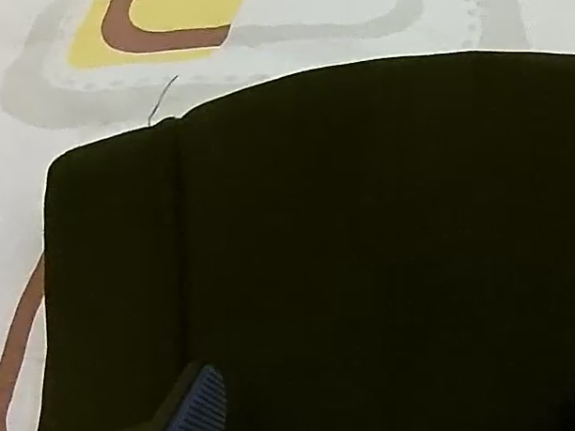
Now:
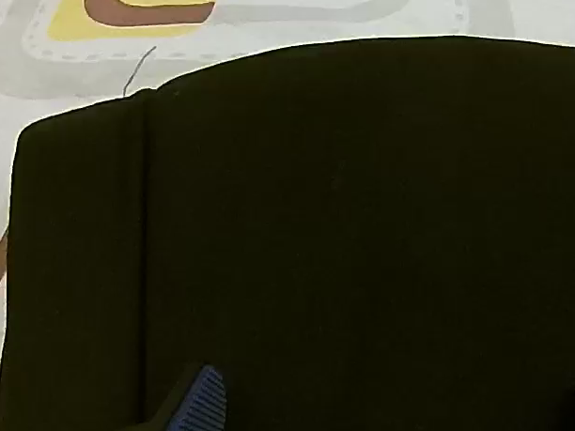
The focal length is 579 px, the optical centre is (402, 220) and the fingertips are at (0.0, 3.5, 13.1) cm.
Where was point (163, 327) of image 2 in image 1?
[203, 350]
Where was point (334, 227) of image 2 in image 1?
[362, 249]
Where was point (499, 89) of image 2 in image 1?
[516, 102]
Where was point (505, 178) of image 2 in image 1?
[526, 192]
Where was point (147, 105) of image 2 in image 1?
[174, 133]
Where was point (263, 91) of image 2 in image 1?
[284, 114]
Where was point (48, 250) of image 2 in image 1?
[84, 276]
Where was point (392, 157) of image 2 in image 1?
[414, 176]
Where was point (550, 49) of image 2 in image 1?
[558, 58]
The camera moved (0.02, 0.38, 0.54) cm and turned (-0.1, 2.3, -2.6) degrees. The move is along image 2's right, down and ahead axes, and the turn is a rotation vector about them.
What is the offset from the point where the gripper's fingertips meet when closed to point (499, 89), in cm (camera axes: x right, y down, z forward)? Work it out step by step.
Same point in image 1: (516, 102)
Lens distortion: too large to triangulate
Depth ≈ 17.3 cm
Right of the camera = (x − centre x) × depth / focal length = (499 − 402) × 17.3 / 579 = 2.9 cm
Down from the camera = (y − centre y) × depth / focal length = (89 − 220) × 17.3 / 579 = -3.9 cm
From the fingertips = (right, down, depth) − fingertips = (2.9, -3.9, 17.3) − (0.0, 3.5, 13.1) = (2.9, -7.4, 4.2) cm
Would closing now pinch that exact spot? no
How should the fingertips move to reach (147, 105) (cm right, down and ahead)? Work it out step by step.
Same point in image 1: (174, 133)
Lens distortion: too large to triangulate
Depth ≈ 16.0 cm
Right of the camera ≈ -7.7 cm
Down from the camera ≈ -3.5 cm
From the fingertips = (right, down, depth) − fingertips = (-7.7, -3.5, 16.0) − (0.0, 3.5, 13.1) = (-7.7, -7.0, 2.9) cm
Would closing now pinch that exact spot? no
